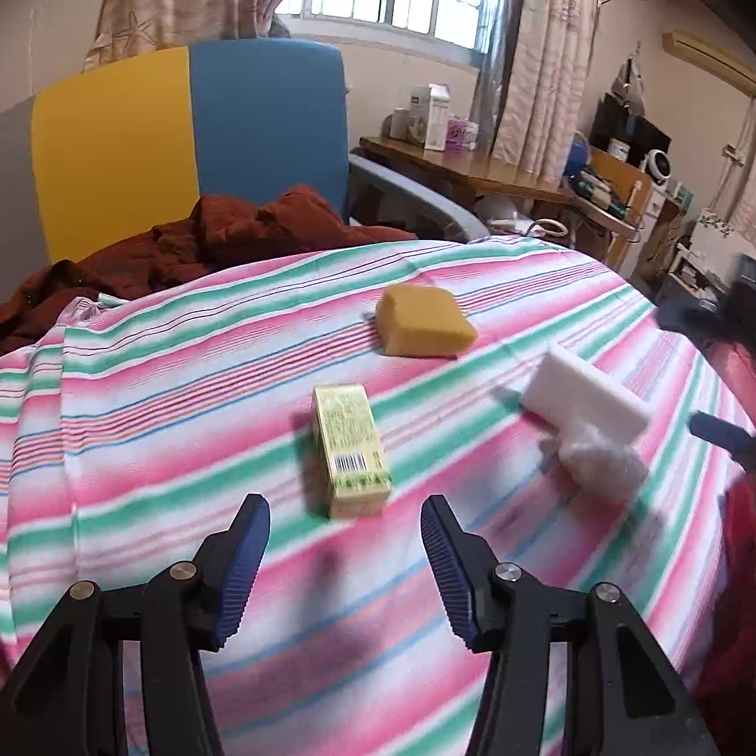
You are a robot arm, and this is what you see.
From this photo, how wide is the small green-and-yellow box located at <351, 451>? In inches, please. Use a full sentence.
The breadth of the small green-and-yellow box located at <351, 451> is about 1.3 inches.
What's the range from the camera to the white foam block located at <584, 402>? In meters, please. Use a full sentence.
Measured from the camera, the white foam block located at <584, 402> is 0.210 meters away.
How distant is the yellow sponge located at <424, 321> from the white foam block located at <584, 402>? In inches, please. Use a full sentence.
The segment joining the white foam block located at <584, 402> and the yellow sponge located at <424, 321> has a length of 5.2 inches.
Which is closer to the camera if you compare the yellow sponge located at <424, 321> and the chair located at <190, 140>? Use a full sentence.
Between the yellow sponge located at <424, 321> and the chair located at <190, 140>, the one that comes first in depth is the yellow sponge.
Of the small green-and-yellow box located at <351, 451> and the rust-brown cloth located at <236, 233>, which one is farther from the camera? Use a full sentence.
Of the rust-brown cloth located at <236, 233> and the small green-and-yellow box located at <351, 451>, the one sitting further away is the rust-brown cloth.
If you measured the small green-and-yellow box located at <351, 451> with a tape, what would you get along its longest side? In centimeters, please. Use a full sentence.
The length of the small green-and-yellow box located at <351, 451> is about 7.5 centimeters.
